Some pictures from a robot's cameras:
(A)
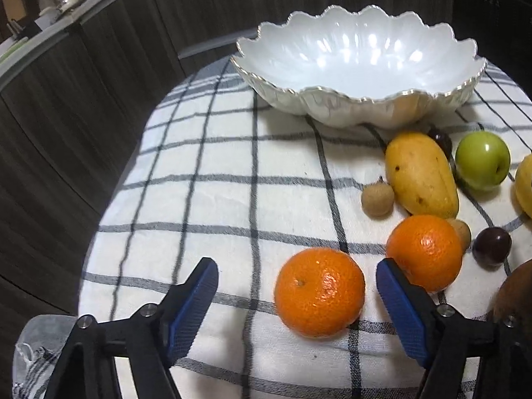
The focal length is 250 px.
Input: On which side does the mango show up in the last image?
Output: Right
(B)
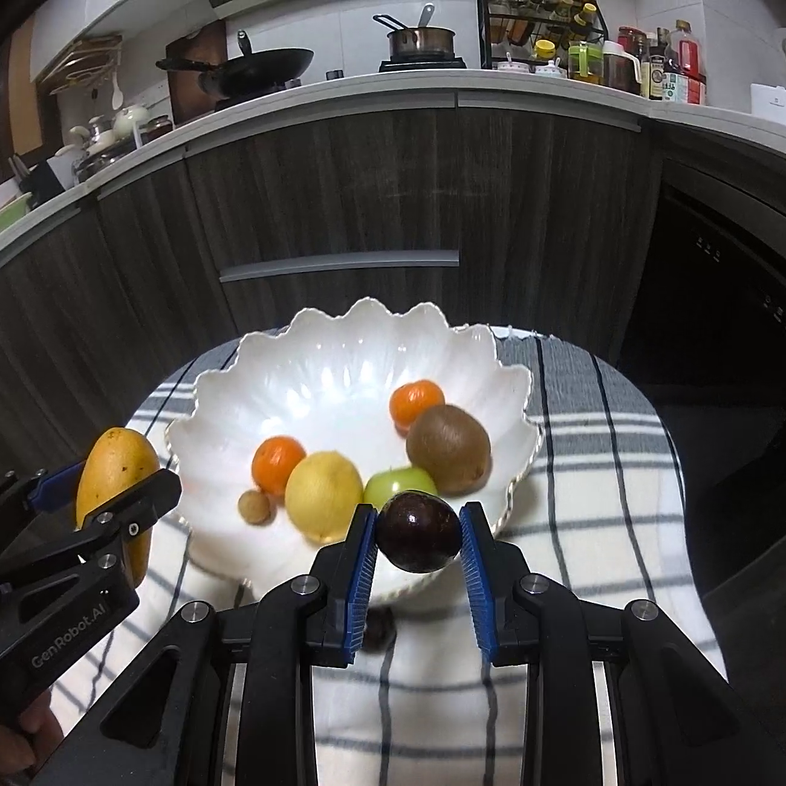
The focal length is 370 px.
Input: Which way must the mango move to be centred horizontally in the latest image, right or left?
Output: Right
